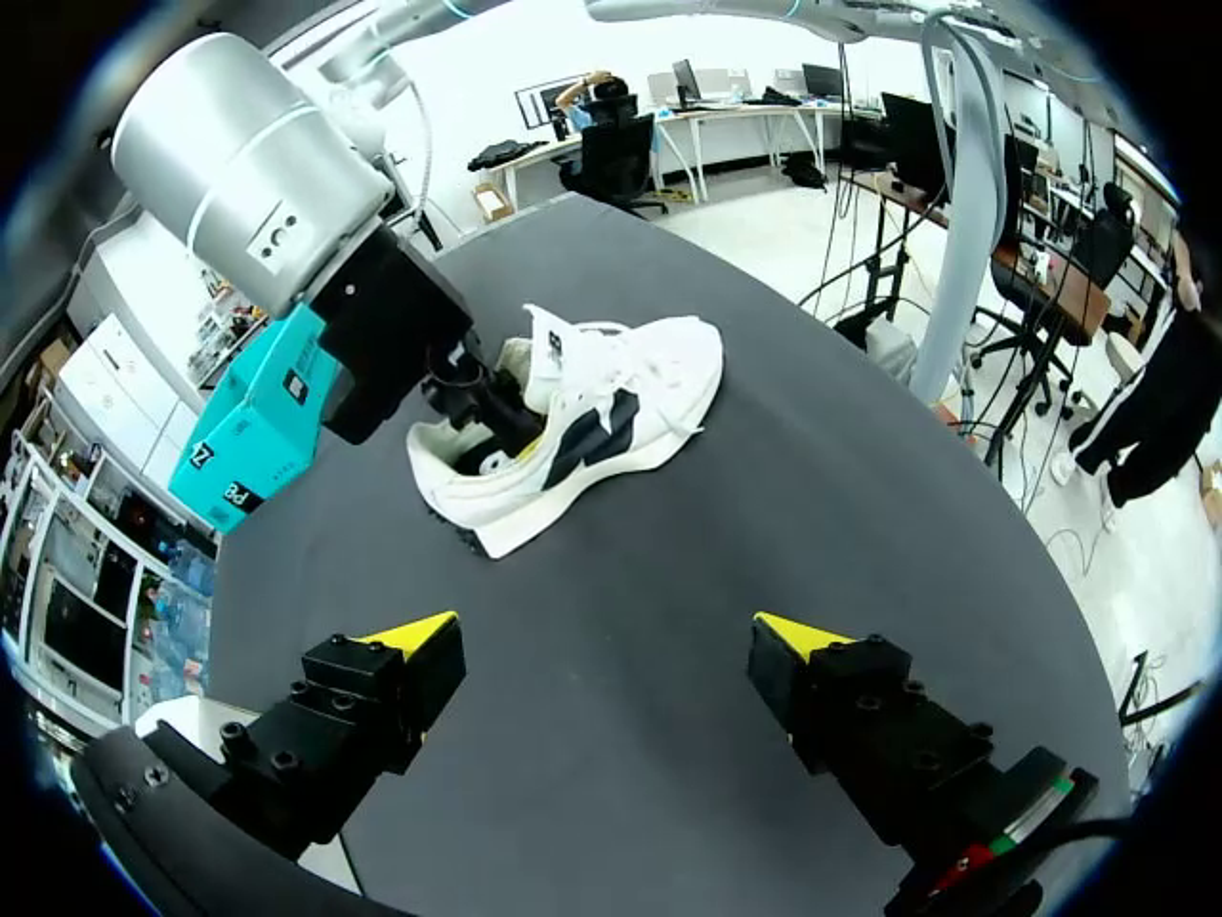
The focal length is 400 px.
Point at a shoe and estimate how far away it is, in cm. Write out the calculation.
Pixel: (621, 392)
Endpoints: (502, 351), (630, 471)
Size in pixels = sqrt((630 - 502)^2 + (471 - 351)^2) = 175 px
Physical size ≈ 14.1 cm
Distance = focal length * physical size / size in pixels = 400 * 14.1 / 175 = 32.2 cm
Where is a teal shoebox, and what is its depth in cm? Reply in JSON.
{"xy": [287, 390], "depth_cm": 48.3}
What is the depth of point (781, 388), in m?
0.351
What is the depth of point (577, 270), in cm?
59.3
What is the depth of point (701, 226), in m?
2.255
